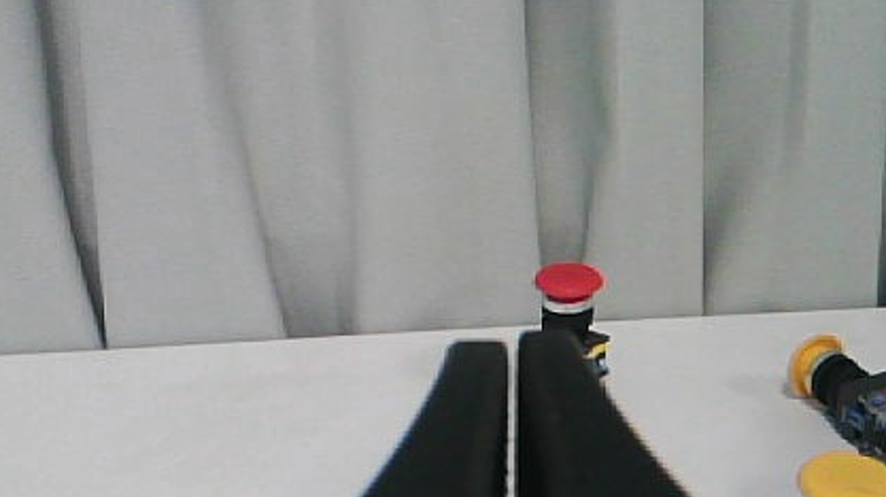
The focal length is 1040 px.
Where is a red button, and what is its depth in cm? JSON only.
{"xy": [566, 281], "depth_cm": 56.4}
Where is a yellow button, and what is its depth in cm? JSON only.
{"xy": [844, 483], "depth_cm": 37.1}
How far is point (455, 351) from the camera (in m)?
0.115
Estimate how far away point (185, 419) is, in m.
0.581
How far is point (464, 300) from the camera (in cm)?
67.9
